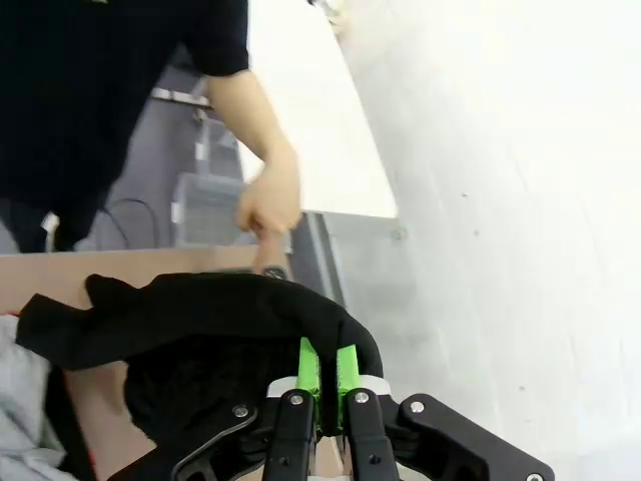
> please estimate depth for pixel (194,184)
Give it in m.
I'd say 1.630 m.
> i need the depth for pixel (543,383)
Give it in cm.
It's about 122.0 cm away.
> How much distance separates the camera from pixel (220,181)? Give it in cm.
Somewhere near 171.8 cm.
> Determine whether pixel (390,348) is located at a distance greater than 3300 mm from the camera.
no
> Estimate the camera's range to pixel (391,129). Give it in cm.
Roughly 184.9 cm.
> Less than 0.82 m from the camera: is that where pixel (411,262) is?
no
